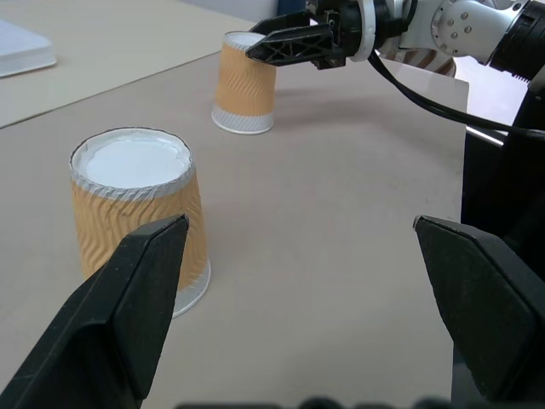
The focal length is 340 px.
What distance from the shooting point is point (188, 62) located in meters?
0.486

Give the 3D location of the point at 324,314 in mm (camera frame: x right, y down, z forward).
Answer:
(30, 65, 198)

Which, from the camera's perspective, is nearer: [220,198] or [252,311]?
[252,311]

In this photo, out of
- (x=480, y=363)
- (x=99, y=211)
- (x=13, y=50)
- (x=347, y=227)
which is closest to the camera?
(x=480, y=363)

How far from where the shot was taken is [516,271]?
0.219 feet

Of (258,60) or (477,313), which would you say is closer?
(477,313)

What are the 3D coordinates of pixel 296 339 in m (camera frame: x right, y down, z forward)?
(0.013, 0.074, 0.184)

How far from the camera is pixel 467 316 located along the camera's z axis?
0.076 metres

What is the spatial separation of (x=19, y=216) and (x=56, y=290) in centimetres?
7.4

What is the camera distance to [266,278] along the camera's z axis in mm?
213

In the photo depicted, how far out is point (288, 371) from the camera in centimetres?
17.0

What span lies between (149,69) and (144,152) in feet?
1.127

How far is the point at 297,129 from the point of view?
37.7 cm

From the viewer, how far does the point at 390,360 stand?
0.594 ft

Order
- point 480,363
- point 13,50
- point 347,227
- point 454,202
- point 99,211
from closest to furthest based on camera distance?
point 480,363 → point 99,211 → point 347,227 → point 454,202 → point 13,50

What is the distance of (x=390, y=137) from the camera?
1.291 ft

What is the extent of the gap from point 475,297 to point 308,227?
7.17 inches

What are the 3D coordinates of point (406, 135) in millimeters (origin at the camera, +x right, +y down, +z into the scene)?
(161, -84, 407)

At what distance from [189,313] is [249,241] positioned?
67 millimetres

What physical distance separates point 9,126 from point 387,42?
0.359 m

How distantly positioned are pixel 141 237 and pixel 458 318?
7.7cm

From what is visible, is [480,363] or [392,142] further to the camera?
[392,142]

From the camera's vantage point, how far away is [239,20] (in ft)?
2.458
